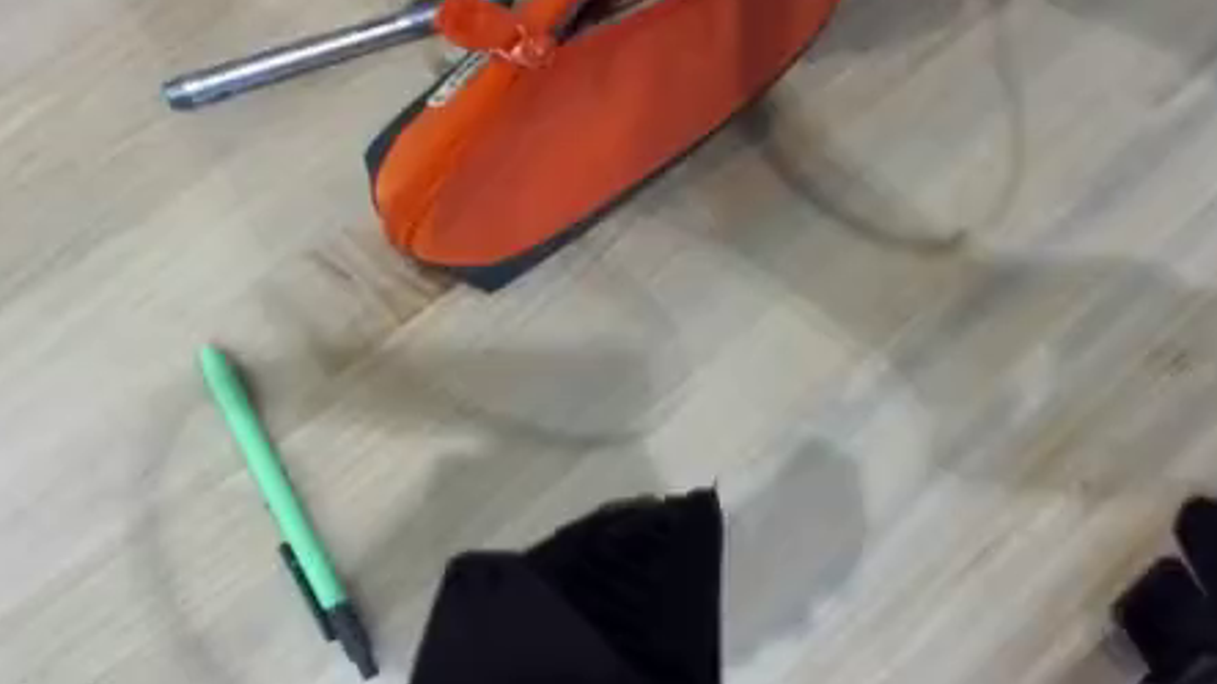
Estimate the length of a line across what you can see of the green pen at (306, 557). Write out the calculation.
True size ≈ 14.4 cm
Edges: (204, 350), (366, 678)
Size in pixels = √((366 - 204)² + (678 - 350)²) = 366 px
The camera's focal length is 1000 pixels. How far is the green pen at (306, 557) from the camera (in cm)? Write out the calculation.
Depth = focal length · true size / size in pixels = 1000 · 14.4 / 366 = 39.3 cm
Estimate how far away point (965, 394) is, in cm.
48.7
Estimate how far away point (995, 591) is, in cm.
49.2
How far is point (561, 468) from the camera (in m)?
0.434
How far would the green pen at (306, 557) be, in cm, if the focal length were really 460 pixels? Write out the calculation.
Depth = focal length · true size / size in pixels = 460 · 14.4 / 366 = 18.1 cm
